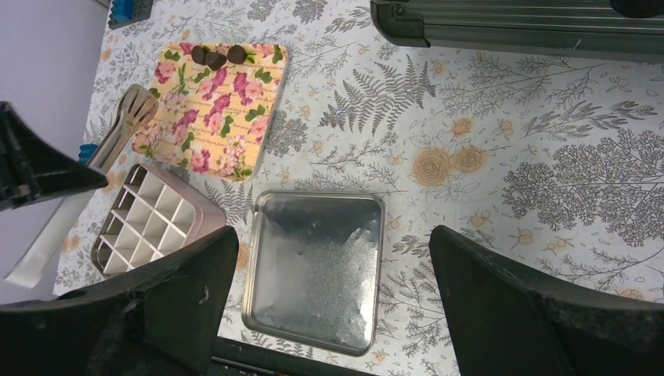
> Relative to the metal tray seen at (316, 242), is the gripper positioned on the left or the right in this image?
right
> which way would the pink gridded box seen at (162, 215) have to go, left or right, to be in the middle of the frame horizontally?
right
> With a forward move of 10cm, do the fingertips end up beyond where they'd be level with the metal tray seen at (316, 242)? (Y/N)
N
